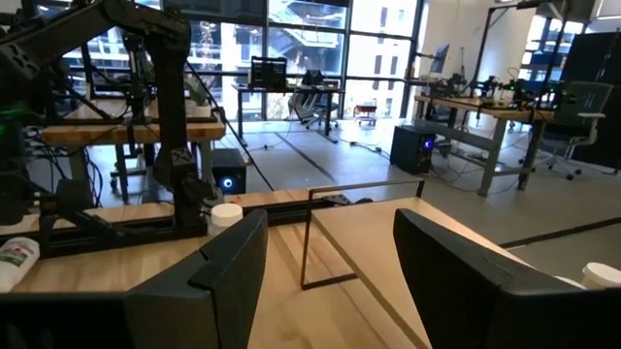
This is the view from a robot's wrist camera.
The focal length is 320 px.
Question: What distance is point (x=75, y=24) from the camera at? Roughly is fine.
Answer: About 42 cm from the camera.

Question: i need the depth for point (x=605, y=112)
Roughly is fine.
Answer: Maybe 359 cm.

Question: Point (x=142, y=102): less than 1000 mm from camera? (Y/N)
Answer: N

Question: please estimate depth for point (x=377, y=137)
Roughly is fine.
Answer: 472 cm or so.

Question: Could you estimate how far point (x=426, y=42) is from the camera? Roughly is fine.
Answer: Somewhere near 443 cm.

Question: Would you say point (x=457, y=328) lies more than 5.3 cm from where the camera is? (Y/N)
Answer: Y

